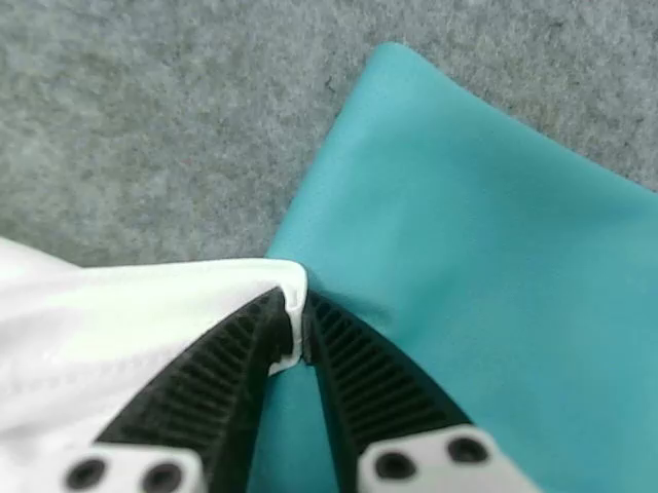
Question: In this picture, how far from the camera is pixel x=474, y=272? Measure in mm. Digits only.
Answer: 133

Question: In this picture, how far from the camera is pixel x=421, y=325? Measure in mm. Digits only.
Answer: 130

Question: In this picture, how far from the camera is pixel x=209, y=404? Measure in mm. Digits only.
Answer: 88

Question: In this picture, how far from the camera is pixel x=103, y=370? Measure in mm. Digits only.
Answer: 111

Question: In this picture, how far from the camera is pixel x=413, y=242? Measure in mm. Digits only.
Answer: 126

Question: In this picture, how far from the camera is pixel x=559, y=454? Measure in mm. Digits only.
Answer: 142

